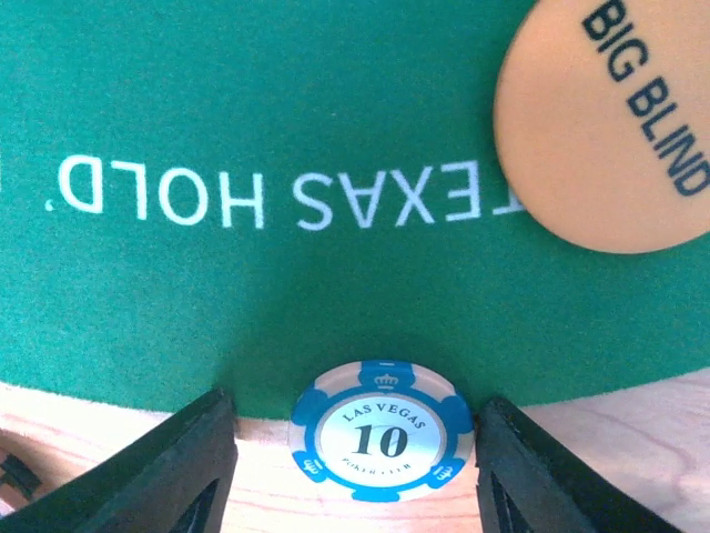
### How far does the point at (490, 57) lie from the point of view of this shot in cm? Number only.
7.0

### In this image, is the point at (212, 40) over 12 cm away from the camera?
nope

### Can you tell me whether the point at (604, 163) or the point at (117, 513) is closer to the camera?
point at (117, 513)

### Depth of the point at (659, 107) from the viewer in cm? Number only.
6.8

